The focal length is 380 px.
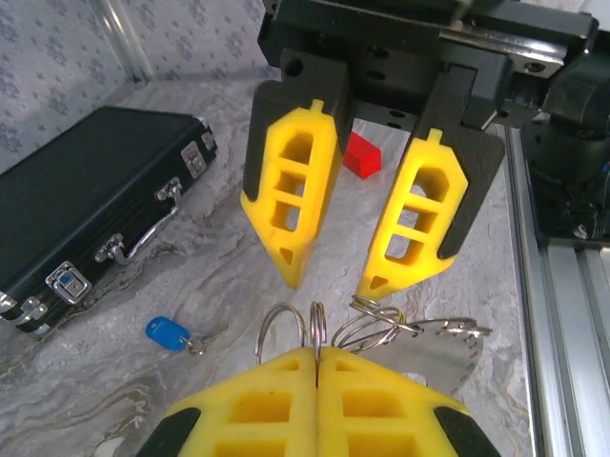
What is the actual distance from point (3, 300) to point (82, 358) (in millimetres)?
81

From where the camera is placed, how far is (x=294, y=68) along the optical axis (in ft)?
0.385

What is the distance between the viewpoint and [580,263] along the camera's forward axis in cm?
32.7

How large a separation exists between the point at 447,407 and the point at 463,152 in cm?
7.1

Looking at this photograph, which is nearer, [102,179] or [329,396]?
[329,396]

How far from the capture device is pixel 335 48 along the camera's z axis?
0.375 ft

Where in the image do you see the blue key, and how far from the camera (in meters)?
(169,332), 0.333 meters

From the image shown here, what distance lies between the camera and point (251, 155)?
0.121 m

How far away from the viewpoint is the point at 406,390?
2.70 inches

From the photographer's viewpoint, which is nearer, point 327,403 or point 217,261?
point 327,403

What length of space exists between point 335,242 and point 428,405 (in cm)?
32.0

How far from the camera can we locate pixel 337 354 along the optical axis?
84mm

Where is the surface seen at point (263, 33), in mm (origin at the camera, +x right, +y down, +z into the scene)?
(-17, -70, 134)

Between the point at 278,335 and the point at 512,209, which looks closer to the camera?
the point at 278,335

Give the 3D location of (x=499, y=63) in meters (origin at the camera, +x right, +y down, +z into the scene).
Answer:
(0.053, -0.046, 0.102)

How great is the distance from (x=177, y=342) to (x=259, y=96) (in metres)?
0.273

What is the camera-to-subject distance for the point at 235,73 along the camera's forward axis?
77.2 centimetres

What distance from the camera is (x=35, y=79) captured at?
24.58 inches

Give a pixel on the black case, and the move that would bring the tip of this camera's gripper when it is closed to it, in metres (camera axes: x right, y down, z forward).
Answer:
[86,190], offset (-0.239, -0.076, 0.302)
